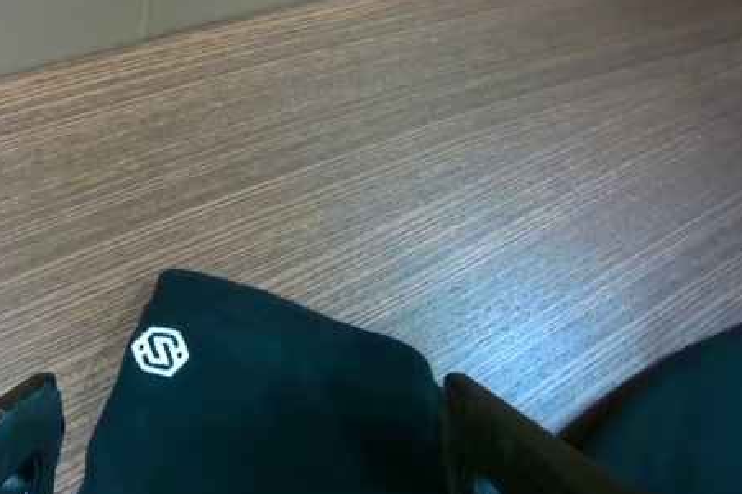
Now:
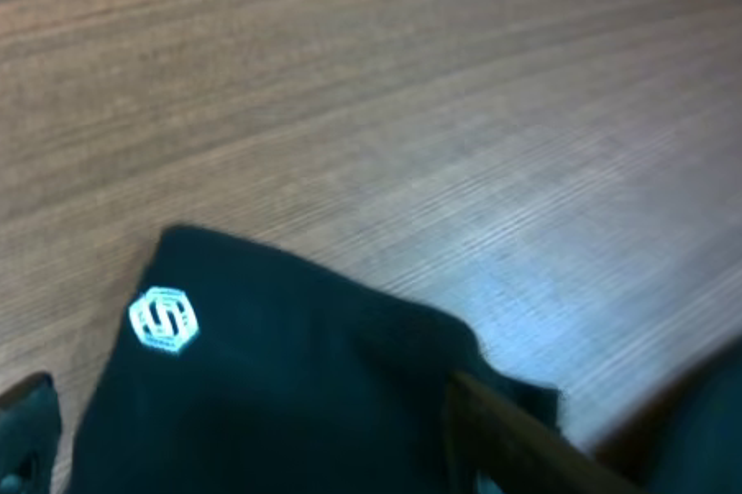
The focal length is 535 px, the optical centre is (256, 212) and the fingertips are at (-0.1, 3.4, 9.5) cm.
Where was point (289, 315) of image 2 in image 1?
[266, 345]
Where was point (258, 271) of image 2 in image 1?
[240, 308]
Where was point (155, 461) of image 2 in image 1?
[153, 469]
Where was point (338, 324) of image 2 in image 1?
[310, 351]
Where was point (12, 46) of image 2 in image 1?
[31, 114]
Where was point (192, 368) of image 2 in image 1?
[186, 390]
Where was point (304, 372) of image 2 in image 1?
[278, 393]
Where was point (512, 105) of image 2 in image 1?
[469, 155]
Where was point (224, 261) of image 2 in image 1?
[211, 300]
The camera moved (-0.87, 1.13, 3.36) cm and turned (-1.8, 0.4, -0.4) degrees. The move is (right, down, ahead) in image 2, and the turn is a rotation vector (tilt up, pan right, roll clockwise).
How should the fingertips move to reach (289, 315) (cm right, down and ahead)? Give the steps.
Same point in image 1: (266, 345)
Lens distortion: small
With the camera's turn undone = (266, 345) rotated by (1.8, -0.4, 0.4) degrees = (261, 327)
Parallax in x = 261 - 289 = -28 px
Pixels from centre = 261 - 256 = 5 px
Depth = (focal length × move right - pixels from centre × move ahead) / parallax = (535 × (-0.87) - 5 × 3.36) / (-28) = (-465.45 - 16.8) / (-28) = -482.25 / (-28) = 17.2 cm
Right of the camera = (x - centre x) × depth / focal length = (289 - 256) × 17.2 / 535 = 1.1 cm
Down from the camera = (y - centre y) × depth / focal length = (315 - 212) × 17.2 / 535 = 3.3 cm
From the fingertips = (right, down, depth) - fingertips = (1.1, 3.3, 17.2) - (-0.1, 3.4, 9.5) = (1.2, -0.1, 7.7) cm
Would the fingertips close on that exact spot? no
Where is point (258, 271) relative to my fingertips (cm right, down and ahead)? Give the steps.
Same point in image 1: (240, 308)
Lens distortion: small
With the camera's turn undone = (240, 308) rotated by (1.8, -0.4, 0.4) degrees = (236, 291)
Parallax in x = 236 - 258 = -22 px
Pixels from centre = 236 - 256 = -20 px
Depth = (focal length × move right - pixels from centre × move ahead) / parallax = (535 × (-0.87) - (-20) × 3.36) / (-22) = (-465.45 - (-67.2)) / (-22) = -398.25 / (-22) = 18.1 cm
Right of the camera = (x - centre x) × depth / focal length = (258 - 256) × 18.1 / 535 = 0.1 cm
Down from the camera = (y - centre y) × depth / focal length = (271 - 212) × 18.1 / 535 = 2.0 cm
From the fingertips = (right, down, depth) - fingertips = (0.1, 2.0, 18.1) - (-0.1, 3.4, 9.5) = (0.2, -1.4, 8.6) cm
Would the fingertips close on that exact spot? no
